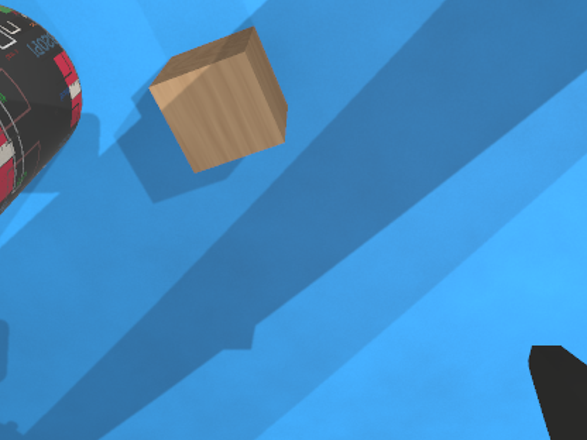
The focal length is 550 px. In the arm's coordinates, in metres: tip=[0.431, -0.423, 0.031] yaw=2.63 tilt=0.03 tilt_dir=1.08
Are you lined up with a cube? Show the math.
Cube: at (222, 100)
Spot straight below the gripper: (269, 144)
Error right in the image ≈ -0.013 m
Error up in the image ≈ 0.012 m
Image right, in the arm's axes = (cos(yaw), sin(yaw)) = (cos(2.63), sin(2.63)) = (-0.872, 0.490)
Image up, in the arm's axes = (-sin(yaw), cos(yaw)) = (-0.490, -0.872)
Move = error right × image right + error up × image up = -0.013 × (-0.872, 0.490) + 0.012 × (-0.490, -0.872) = (0.005, -0.017) m
Goal = tip + move = (0.431, -0.423) + (0.005, -0.017) = (0.436, -0.440) m
Length of the move = √(0.005² + (-0.017)²) = 0.018 m
Lined up (within 0.02 m)? 0.018 < 0.02, so yes
